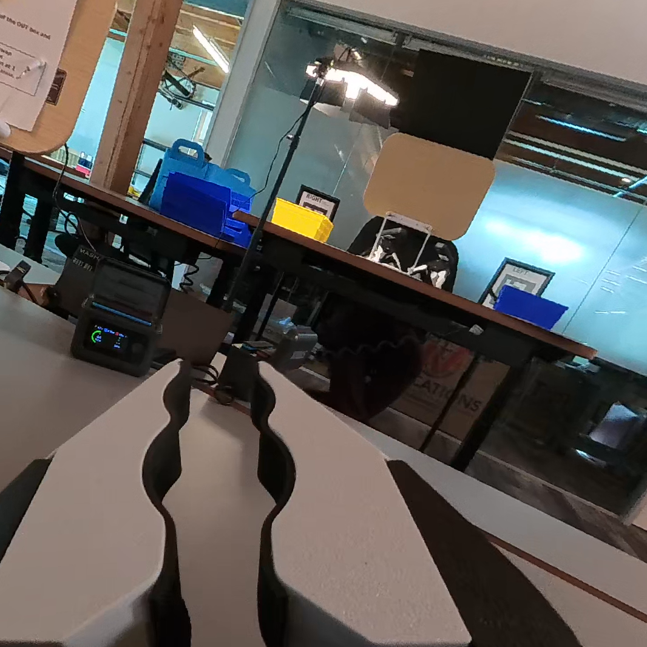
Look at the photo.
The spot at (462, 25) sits 3.8m from the camera.
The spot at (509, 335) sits 1.7m from the camera.
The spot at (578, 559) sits 0.5m from the camera.
